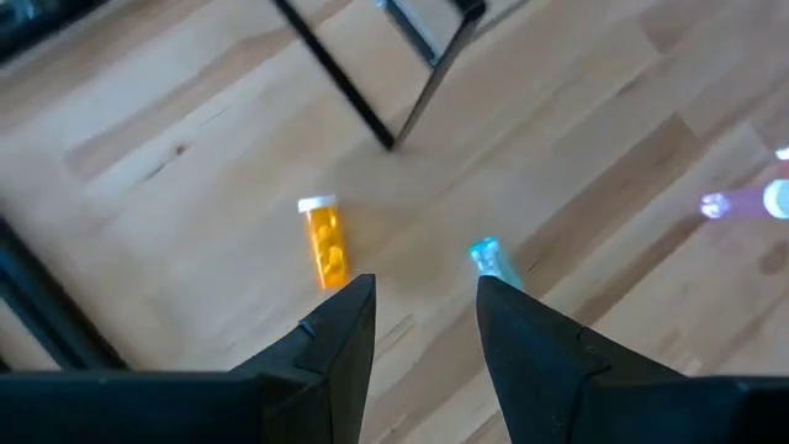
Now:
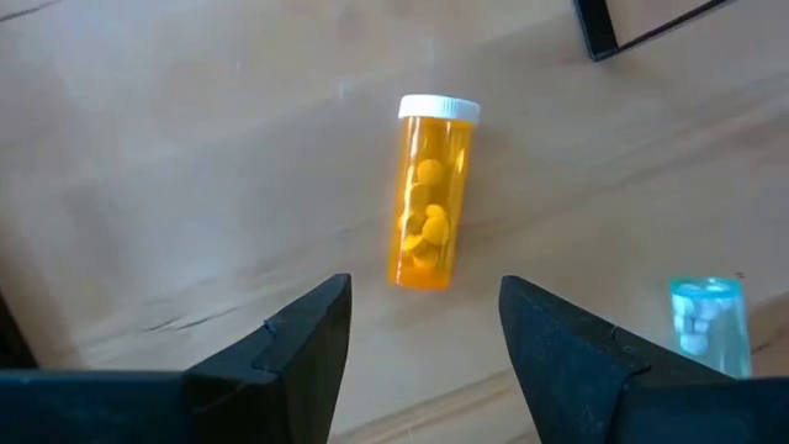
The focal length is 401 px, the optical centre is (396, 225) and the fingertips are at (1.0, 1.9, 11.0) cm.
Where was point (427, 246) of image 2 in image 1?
[334, 267]
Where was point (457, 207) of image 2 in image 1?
[343, 245]
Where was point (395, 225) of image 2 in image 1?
[316, 263]
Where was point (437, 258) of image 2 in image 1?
[341, 271]
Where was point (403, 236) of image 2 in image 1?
[321, 266]
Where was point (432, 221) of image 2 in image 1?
[332, 255]
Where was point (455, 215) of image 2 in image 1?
[343, 248]
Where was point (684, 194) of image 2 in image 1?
[458, 202]
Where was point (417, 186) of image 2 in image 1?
[320, 241]
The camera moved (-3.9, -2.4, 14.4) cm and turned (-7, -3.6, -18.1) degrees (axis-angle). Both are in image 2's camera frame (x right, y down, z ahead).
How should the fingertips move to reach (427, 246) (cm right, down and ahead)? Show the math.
Match in image 1: (334, 267)
Lens distortion: small
Without the rotation = (334, 267) rotated by (7, 3.6, 18.1) degrees = (357, 201)
Shift in x = 357 − 427 = -70 px
Pixels from centre = 357 − 396 = -39 px
Depth = (focal length × move right − pixels from centre × move ahead) ÷ shift = (401 × (-3.9) − (-39) × 14.4) ÷ (-70) = (-1563.9 − (-561.6)) ÷ (-70) = -1002.3 ÷ (-70) = 14.3 cm
Right of the camera = (x − centre x) × depth ÷ focal length = (427 − 396) × 14.3 ÷ 401 = 1.1 cm
Down from the camera = (y − centre y) × depth ÷ focal length = (246 − 225) × 14.3 ÷ 401 = 0.7 cm
Offset = (right, down, depth) − fingertips = (1.1, 0.7, 14.3) − (1.0, 1.9, 11.0) = (0.1, -1.2, 3.3) cm
Between the fingers? no
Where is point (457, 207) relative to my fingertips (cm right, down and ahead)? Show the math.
Match in image 1: (343, 245)
Lens distortion: small
Without the rotation = (343, 245) rotated by (7, 3.6, 18.1) degrees = (372, 183)
Shift in x = 372 − 457 = -85 px
Pixels from centre = 372 − 396 = -24 px
Depth = (focal length × move right − pixels from centre × move ahead) ÷ shift = (401 × (-3.9) − (-24) × 14.4) ÷ (-85) = (-1563.9 − (-345.6)) ÷ (-85) = -1218.3 ÷ (-85) = 14.3 cm
Right of the camera = (x − centre x) × depth ÷ focal length = (457 − 396) × 14.3 ÷ 401 = 2.2 cm
Down from the camera = (y − centre y) × depth ÷ focal length = (207 − 225) × 14.3 ÷ 401 = -0.6 cm
Offset = (right, down, depth) − fingertips = (2.2, -0.6, 14.3) − (1.0, 1.9, 11.0) = (1.2, -2.5, 3.3) cm
Between the fingers? no
